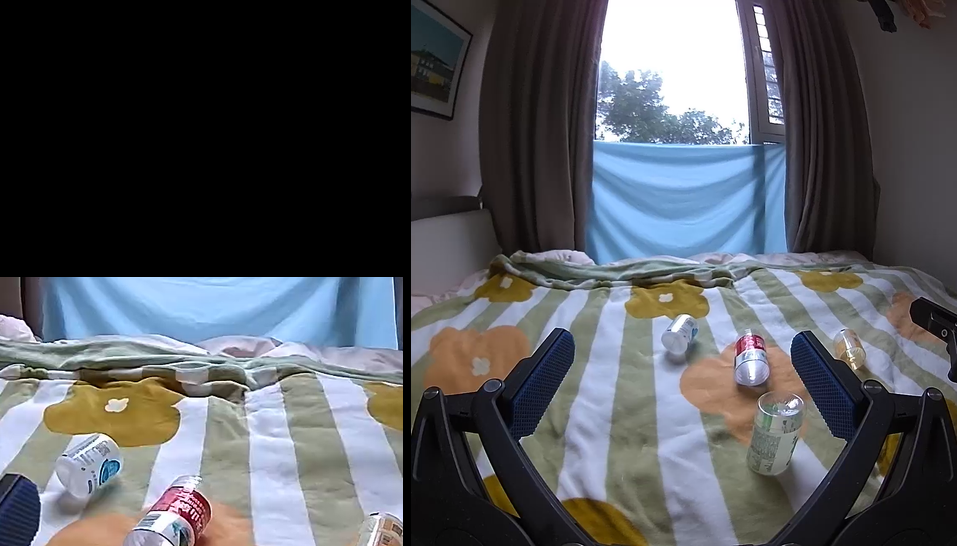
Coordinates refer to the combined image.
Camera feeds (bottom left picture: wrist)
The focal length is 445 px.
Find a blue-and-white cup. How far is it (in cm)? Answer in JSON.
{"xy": [90, 465], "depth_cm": 52.1}
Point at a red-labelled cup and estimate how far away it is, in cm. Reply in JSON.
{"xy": [170, 526], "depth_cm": 40.2}
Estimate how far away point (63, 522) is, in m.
0.467
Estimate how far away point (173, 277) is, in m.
1.305
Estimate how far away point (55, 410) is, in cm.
72.9
